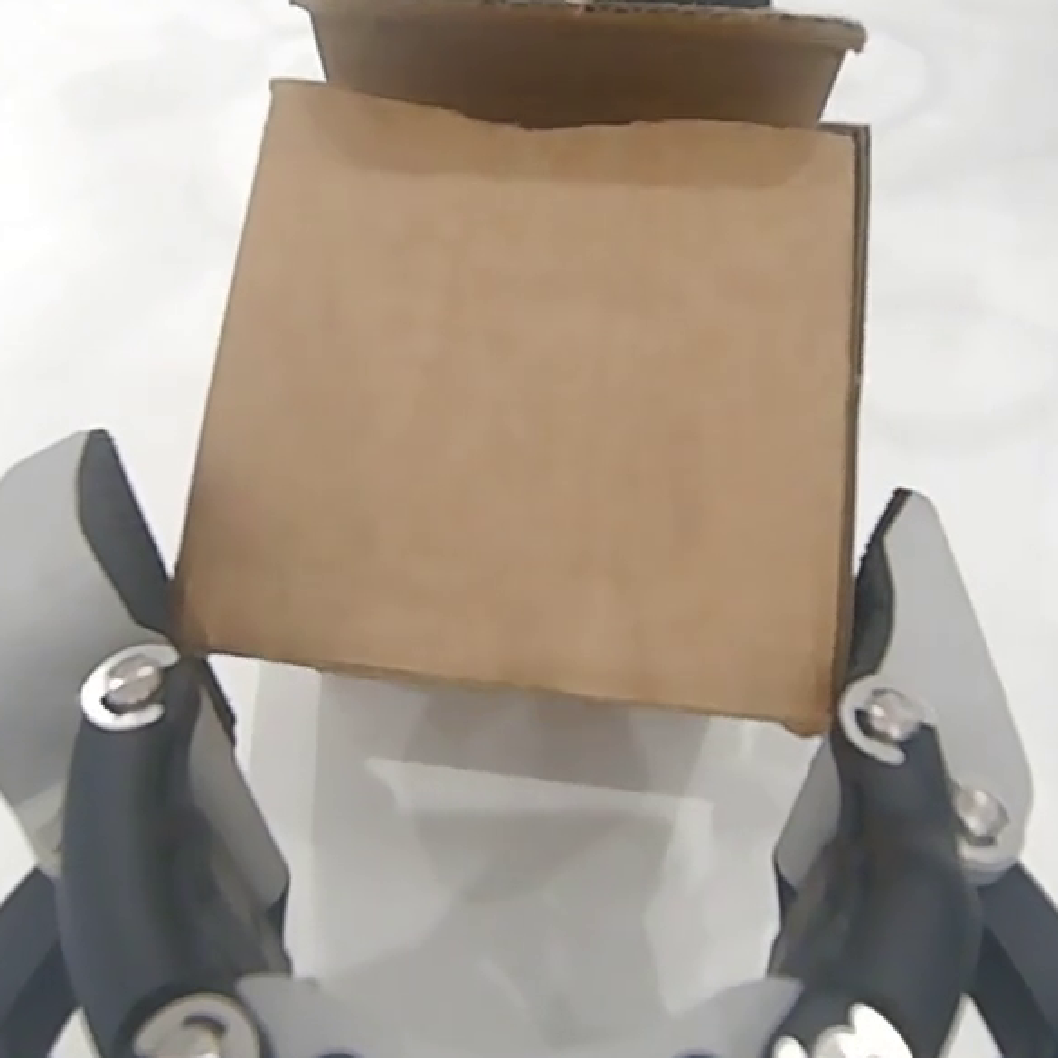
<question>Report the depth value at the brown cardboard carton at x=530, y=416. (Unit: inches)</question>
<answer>4.2</answer>
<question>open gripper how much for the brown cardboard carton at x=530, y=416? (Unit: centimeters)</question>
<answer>8.2</answer>
